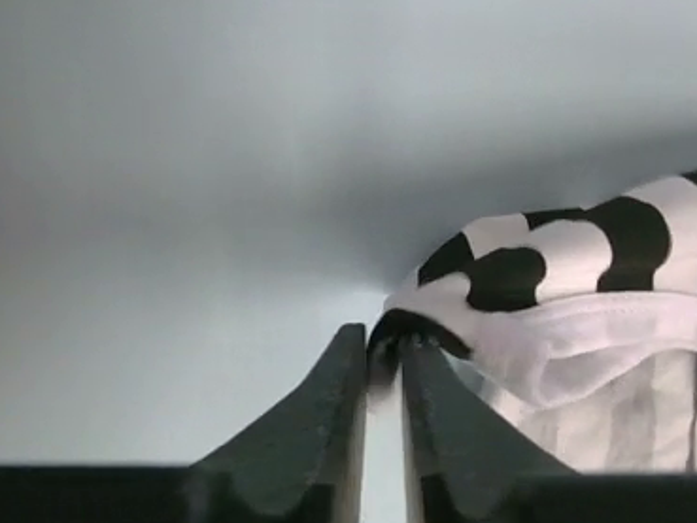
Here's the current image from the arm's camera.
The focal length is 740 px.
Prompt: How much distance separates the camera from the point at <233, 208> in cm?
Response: Looks like 18.6 centimetres.

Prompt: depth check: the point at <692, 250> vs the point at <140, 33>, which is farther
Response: That would be the point at <692, 250>.

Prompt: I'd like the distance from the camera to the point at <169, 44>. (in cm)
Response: I'd estimate 17.4 centimetres.

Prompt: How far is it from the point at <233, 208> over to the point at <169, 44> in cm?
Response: It's about 4.2 centimetres.

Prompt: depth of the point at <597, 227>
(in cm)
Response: The camera is 19.0 centimetres from the point at <597, 227>.

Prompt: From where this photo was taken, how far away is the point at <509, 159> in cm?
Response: About 20.7 centimetres from the camera.

